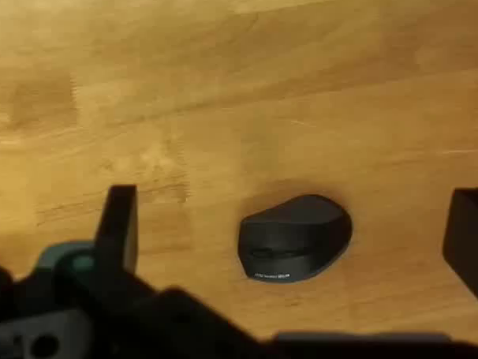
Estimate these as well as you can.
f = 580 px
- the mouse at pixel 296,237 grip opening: 6.8cm.
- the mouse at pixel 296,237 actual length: 10.3cm.
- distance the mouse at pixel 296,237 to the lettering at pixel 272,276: 4.1cm.
